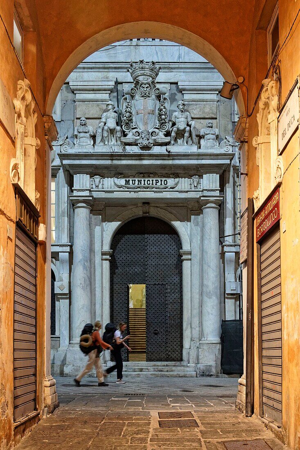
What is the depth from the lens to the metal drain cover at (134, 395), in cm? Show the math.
Edge pixels: (124, 395), (145, 395)
Actual size parallel to the image plane ≈ 36.6 cm
Size in pixels = 145 - 124 = 21 px
Focal length ≈ 630 px
Depth = focal length · actual size / size in pixels = 630 · 36.6 / 21 = 1098.0 cm
